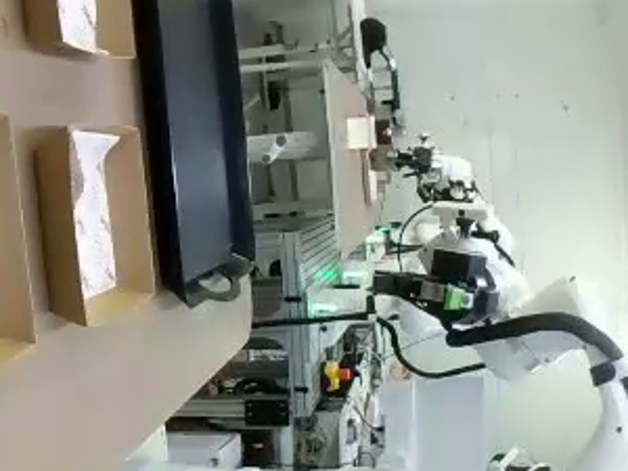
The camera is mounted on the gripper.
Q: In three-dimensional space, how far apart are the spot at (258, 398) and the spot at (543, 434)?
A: That's roughly 192.4 centimeters.
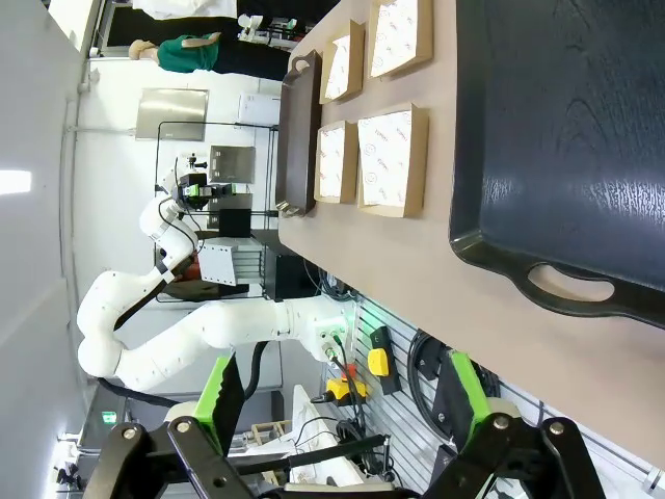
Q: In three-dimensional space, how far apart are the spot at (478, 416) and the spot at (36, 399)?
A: That's roughly 370.0 centimeters.
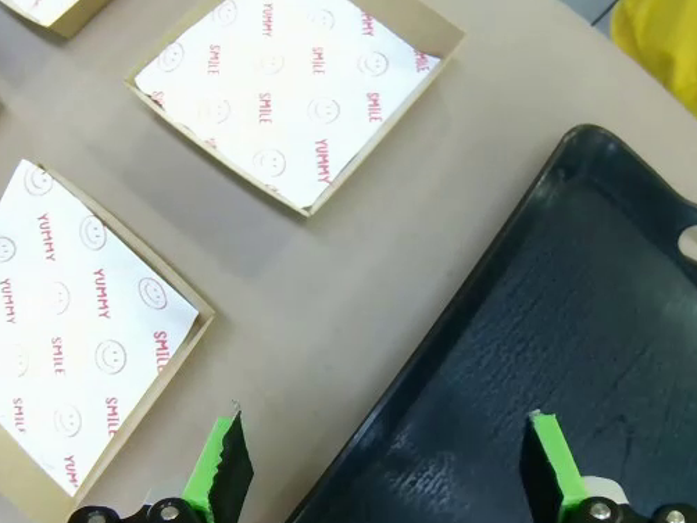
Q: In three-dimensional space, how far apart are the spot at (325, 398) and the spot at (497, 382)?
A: That's roughly 8.9 centimeters.
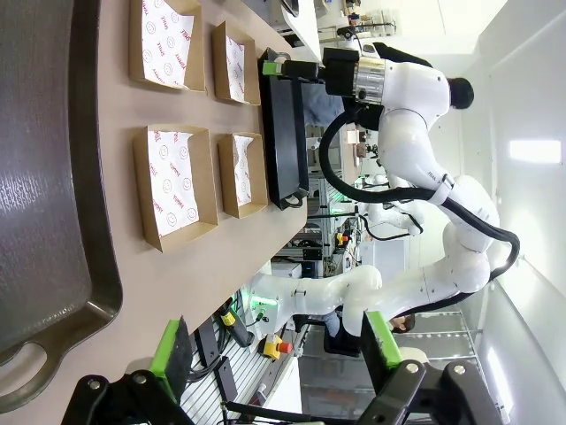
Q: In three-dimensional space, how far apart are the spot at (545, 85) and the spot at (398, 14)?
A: That's roughly 248.4 centimeters.
